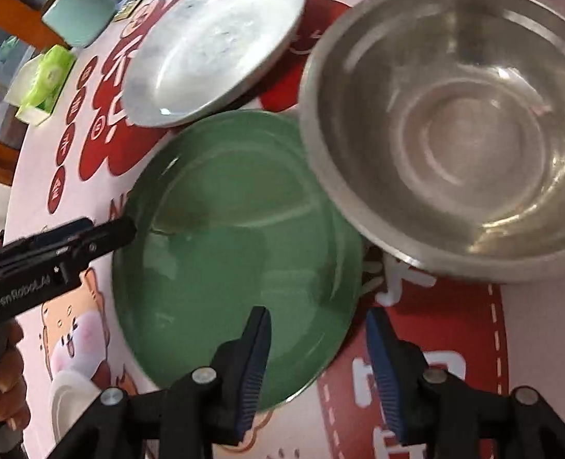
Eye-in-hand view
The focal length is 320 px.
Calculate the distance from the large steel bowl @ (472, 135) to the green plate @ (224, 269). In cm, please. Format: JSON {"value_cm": 15.3}
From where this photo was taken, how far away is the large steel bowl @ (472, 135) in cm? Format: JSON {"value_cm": 13.8}
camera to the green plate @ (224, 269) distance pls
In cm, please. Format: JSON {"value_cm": 17.5}
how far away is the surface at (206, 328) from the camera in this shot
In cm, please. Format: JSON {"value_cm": 16.9}
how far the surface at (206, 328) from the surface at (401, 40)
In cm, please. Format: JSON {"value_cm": 18.7}
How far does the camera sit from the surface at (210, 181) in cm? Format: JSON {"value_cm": 19.3}
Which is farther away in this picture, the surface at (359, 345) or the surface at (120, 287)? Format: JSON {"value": "surface at (120, 287)"}
